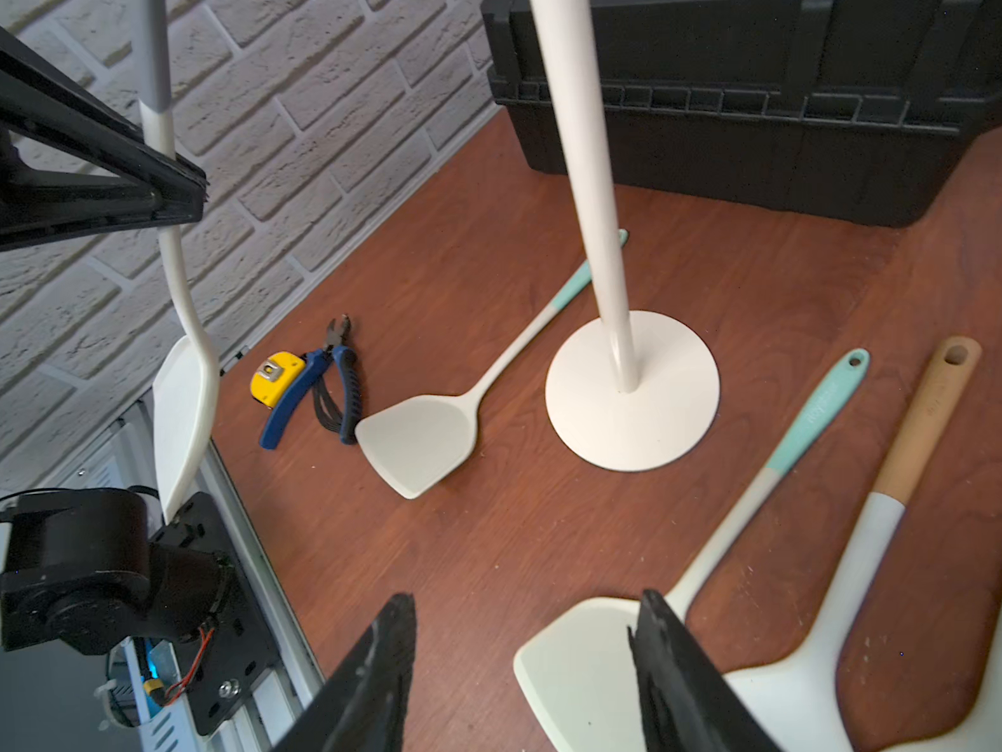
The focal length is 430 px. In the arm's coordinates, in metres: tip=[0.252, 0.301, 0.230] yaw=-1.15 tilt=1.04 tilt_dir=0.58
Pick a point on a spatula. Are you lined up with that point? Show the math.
Spatula: at (986, 740)
Spot straight below the gripper: (617, 646)
Offset right in the image ≈ 0.171 m
Offset up in the image ≈ -0.035 m
Image right, in the arm's axes = (cos(yaw), sin(yaw)) = (cos(-1.15), sin(-1.15)) = (0.408, -0.913)
Image up, in the arm's axes = (-sin(yaw), cos(yaw)) = (0.913, 0.408)
Move = offset right · image right + offset up · image up = 0.171 · (0.408, -0.913) + (-0.035) · (0.913, 0.408) = (0.038, -0.170) m
Goal = tip + move = (0.252, 0.301) + (0.038, -0.170) = (0.290, 0.131) m
Length of the move = √(0.038² + (-0.170)²) = 0.174 m
Lined up (within 0.02 m)? 0.174 ≥ 0.02, so no
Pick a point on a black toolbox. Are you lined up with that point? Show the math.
Black toolbox: at (821, 107)
Spot straight below the gripper: (617, 646)
Offset right in the image ≈ 0.182 m
Offset up in the image ≈ 0.302 m
Image right, in the arm's axes = (cos(yaw), sin(yaw)) = (cos(-1.15), sin(-1.15)) = (0.408, -0.913)
Image up, in the arm's axes = (-sin(yaw), cos(yaw)) = (0.913, 0.408)
Move = offset right · image right + offset up · image up = 0.182 · (0.408, -0.913) + 0.302 · (0.913, 0.408) = (0.350, -0.043) m
Goal = tip + move = (0.252, 0.301) + (0.350, -0.043) = (0.602, 0.258) m
Length of the move = √(0.350² + (-0.043)²) = 0.353 m
Lined up (within 0.02 m)? 0.353 ≥ 0.02, so no
